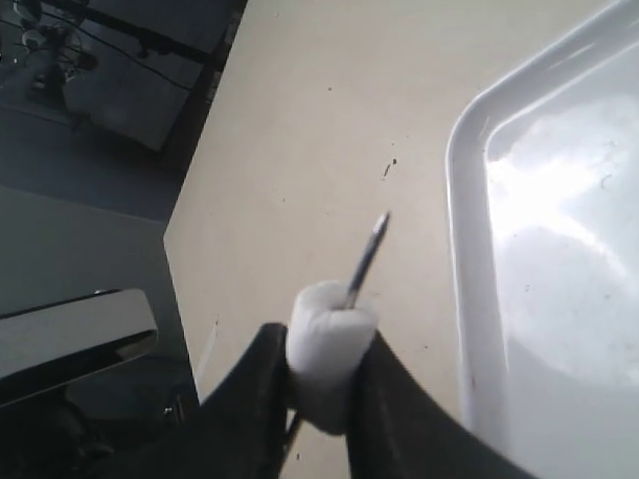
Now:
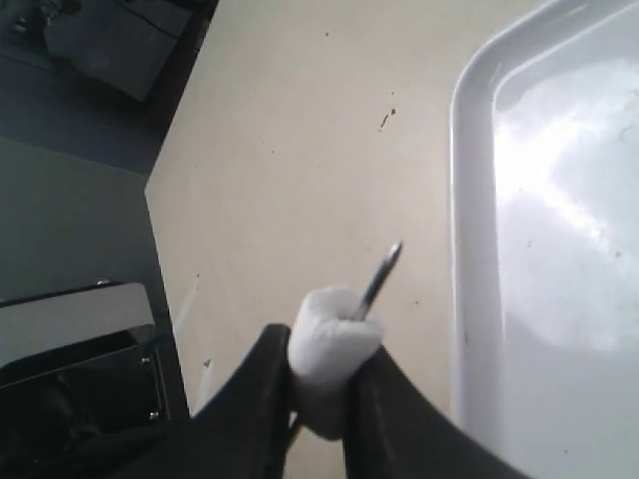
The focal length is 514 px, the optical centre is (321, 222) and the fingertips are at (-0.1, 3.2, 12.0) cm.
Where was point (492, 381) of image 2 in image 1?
[500, 423]
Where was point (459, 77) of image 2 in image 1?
[452, 130]
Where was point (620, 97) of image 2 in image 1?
[600, 148]
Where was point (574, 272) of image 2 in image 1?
[569, 313]
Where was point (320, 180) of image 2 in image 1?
[328, 227]
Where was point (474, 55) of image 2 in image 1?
[465, 110]
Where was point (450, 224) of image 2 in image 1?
[452, 270]
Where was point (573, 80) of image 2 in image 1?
[557, 131]
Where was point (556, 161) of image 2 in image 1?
[546, 207]
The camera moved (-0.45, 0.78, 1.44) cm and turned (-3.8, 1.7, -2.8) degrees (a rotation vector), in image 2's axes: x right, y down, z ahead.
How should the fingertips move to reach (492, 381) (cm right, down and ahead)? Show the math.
Match in image 1: (500, 423)
Lens distortion: small
Without the rotation = (500, 423) rotated by (3.8, -1.7, 2.8) degrees = (470, 391)
Shift in x = 470 - 492 = -22 px
Pixels from centre = 470 - 321 = 149 px
Depth = (focal length * move right - pixels from centre * move ahead) / shift = (514 * (-0.45) - 149 * 1.44) / (-22) = (-231.3 - 214.56) / (-22) = -445.86 / (-22) = 20.3 cm
Right of the camera = (x - centre x) * depth / focal length = (492 - 321) * 20.3 / 514 = 6.8 cm
Down from the camera = (y - centre y) * depth / focal length = (381 - 222) * 20.3 / 514 = 6.3 cm
Offset = (right, down, depth) - fingertips = (6.8, 6.3, 20.3) - (-0.1, 3.2, 12.0) = (6.9, 3.1, 8.3) cm
Between the fingers? no
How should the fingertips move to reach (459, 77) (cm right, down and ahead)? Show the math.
Match in image 1: (452, 130)
Lens distortion: small
Without the rotation = (452, 130) rotated by (3.8, -1.7, 2.8) degrees = (443, 101)
Shift in y = 101 - 77 = 24 px
Pixels from centre = 101 - 222 = -121 px
Depth = (focal length * move down - pixels from centre * move ahead) / shift = (514 * 0.78 - (-121) * 1.44) / 24 = (400.92 - (-174.24)) / 24 = 575.16 / 24 = 24.0 cm
Right of the camera = (x - centre x) * depth / focal length = (459 - 321) * 24.0 / 514 = 6.4 cm
Down from the camera = (y - centre y) * depth / focal length = (77 - 222) * 24.0 / 514 = -6.8 cm
Offset = (right, down, depth) - fingertips = (6.4, -6.8, 24.0) - (-0.1, 3.2, 12.0) = (6.5, -10.0, 12.0) cm
Between the fingers? no
